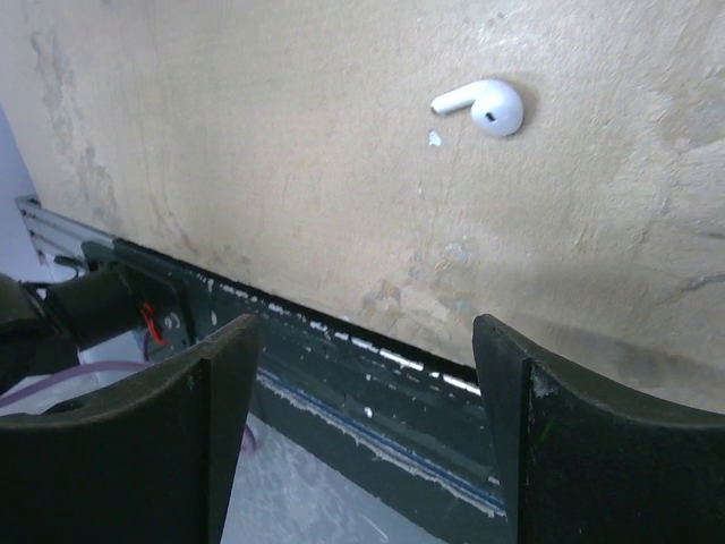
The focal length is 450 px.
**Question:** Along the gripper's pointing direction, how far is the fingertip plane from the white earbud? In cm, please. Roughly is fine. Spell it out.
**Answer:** Five centimetres

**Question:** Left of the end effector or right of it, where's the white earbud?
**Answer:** Right

